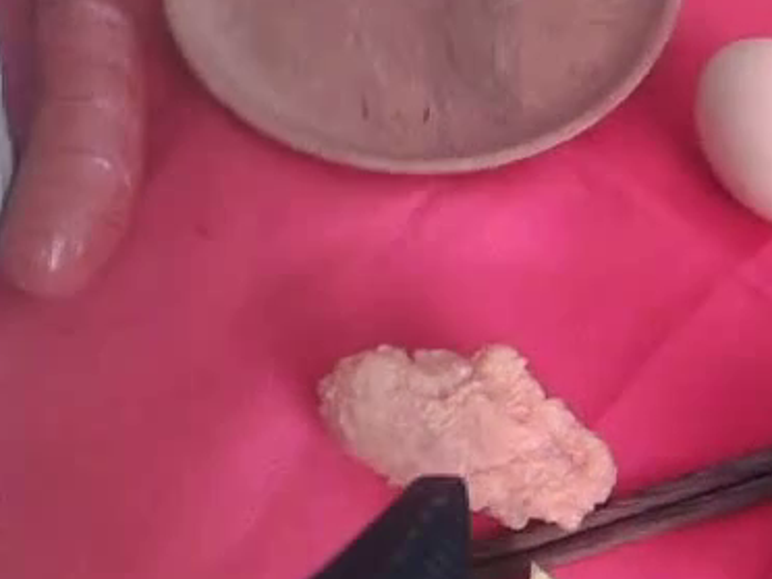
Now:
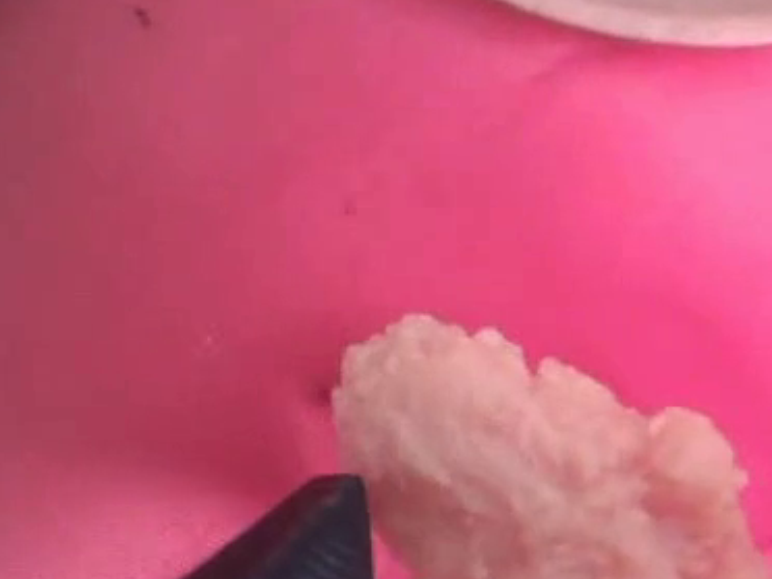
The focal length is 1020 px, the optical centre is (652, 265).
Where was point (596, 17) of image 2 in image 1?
[432, 167]
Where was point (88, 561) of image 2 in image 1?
[229, 509]
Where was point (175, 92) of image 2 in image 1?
[225, 266]
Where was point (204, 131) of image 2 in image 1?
[245, 282]
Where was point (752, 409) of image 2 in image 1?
[569, 349]
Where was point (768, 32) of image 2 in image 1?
[525, 151]
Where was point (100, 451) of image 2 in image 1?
[224, 453]
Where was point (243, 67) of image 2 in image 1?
[258, 244]
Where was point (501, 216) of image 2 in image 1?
[411, 285]
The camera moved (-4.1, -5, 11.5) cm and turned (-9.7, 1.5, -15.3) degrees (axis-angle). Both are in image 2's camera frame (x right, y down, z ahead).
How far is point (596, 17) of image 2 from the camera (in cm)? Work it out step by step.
Match in image 1: (432, 167)
Lens distortion: small
Corrected for the turn = (432, 167) rotated by (9.7, -1.5, 15.3) degrees = (454, -72)
Parallax in x = 454 - 596 = -142 px
Pixels from centre = 454 - 652 = -198 px
Depth = (focal length * move right - pixels from centre * move ahead) / parallax = (1020 * (-4.1) - (-198) * 11.5) / (-142) = (-4182 - (-2277)) / (-142) = -1905 / (-142) = 13.4 cm
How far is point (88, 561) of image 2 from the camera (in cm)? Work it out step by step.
Match in image 1: (229, 509)
Lens distortion: small
Corrected for the turn = (229, 509) rotated by (9.7, -1.5, 15.3) degrees = (178, 214)
Parallax in y = 214 - 561 = -347 px
Pixels from centre = 214 - 265 = -51 px
Depth = (focal length * move down - pixels from centre * move ahead) / parallax = (1020 * (-5) - (-51) * 11.5) / (-347) = (-5100 - (-586.5)) / (-347) = -4513.5 / (-347) = 13.0 cm
